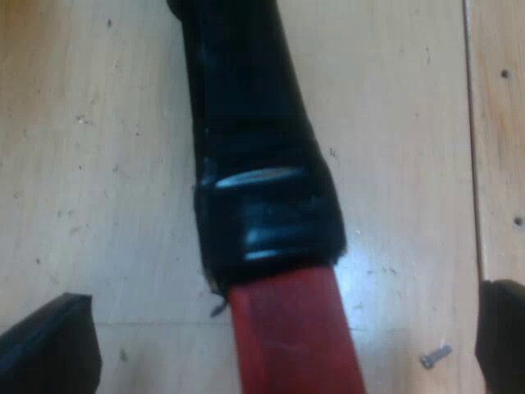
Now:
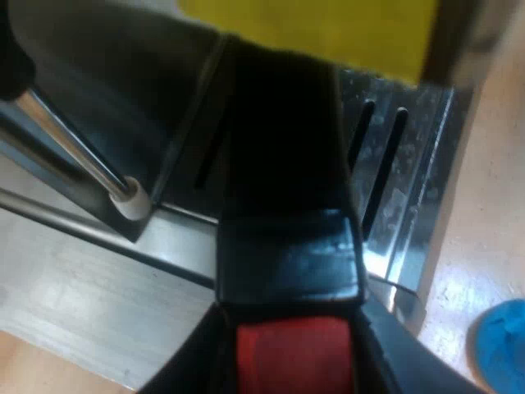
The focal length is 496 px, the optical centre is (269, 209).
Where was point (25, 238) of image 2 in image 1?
out of view
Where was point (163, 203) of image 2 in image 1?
out of view
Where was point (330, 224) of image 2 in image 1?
moved
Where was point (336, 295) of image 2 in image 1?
moved
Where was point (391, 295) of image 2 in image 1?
out of view
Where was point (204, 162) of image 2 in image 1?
out of view
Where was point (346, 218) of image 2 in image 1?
moved
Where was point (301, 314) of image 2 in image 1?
moved
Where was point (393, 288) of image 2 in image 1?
out of view
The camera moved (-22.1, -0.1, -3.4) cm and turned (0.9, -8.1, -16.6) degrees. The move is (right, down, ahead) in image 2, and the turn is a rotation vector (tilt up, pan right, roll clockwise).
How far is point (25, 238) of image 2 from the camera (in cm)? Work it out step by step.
Match in image 1: out of view, so can't triangulate
Estimated depth ≈ 23.5 cm
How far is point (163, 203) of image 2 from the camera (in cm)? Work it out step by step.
Match in image 1: out of view, so can't triangulate
Estimated depth ≈ 23.0 cm
